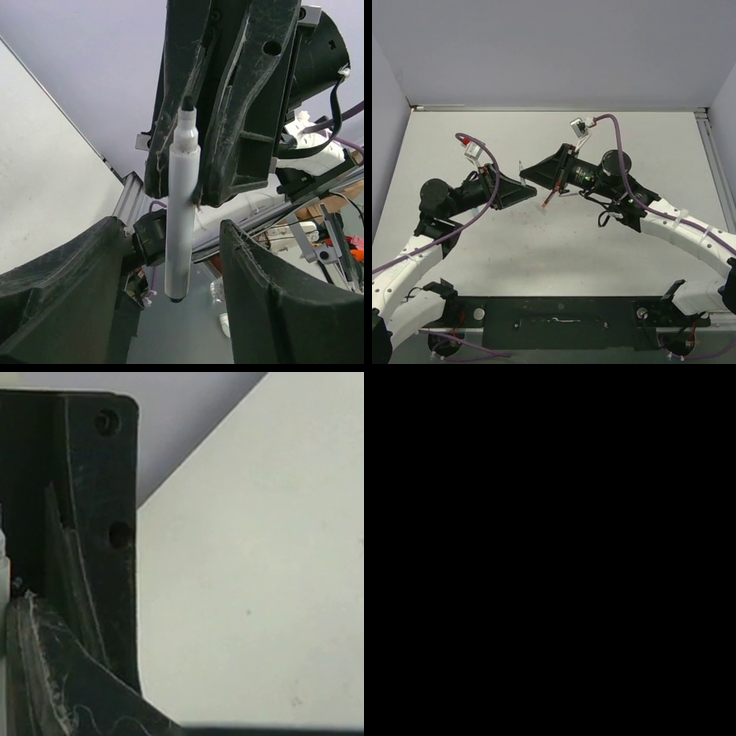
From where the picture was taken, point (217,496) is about 67.1 cm away.
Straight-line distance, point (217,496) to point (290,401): 10.4 cm.
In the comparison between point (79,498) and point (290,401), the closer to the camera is point (79,498).
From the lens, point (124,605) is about 18.5 cm away.
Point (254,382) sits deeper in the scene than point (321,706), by 23.6 cm.
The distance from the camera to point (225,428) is 70.9 cm.
